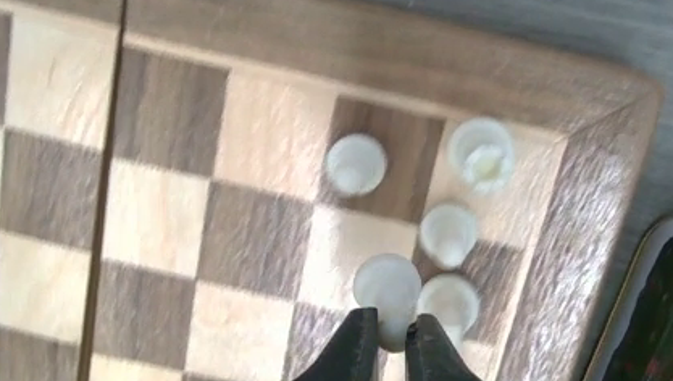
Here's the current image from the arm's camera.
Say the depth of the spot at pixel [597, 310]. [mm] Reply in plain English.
The camera is 216 mm from the spot at pixel [597, 310].
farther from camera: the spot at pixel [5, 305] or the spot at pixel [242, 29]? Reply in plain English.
Probably the spot at pixel [5, 305].
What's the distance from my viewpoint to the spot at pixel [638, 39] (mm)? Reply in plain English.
Depth: 199 mm.
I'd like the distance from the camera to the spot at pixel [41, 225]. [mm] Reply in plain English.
Roughly 209 mm from the viewpoint.
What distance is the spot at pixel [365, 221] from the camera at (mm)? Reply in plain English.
Around 196 mm.
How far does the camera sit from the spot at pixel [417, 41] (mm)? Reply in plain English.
184 mm.
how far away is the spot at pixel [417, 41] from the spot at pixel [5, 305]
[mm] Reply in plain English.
Straight line: 145 mm.
